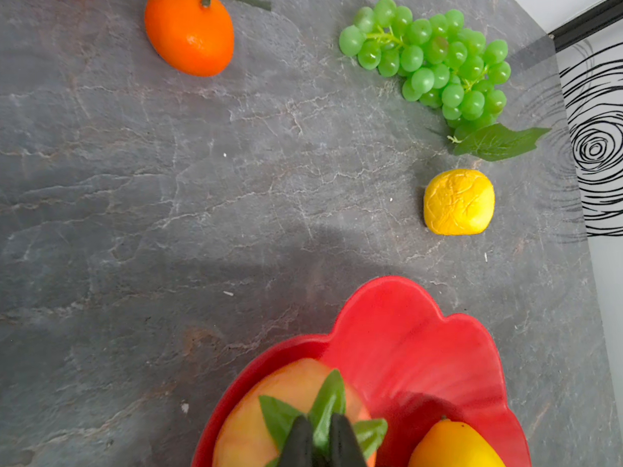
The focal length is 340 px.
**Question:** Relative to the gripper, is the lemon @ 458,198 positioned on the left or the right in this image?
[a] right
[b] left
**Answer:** [a]

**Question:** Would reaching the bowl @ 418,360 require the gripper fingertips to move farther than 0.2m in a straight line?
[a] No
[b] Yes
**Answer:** [a]

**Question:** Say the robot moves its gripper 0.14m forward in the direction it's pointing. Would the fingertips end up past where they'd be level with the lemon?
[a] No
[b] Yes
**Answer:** [a]

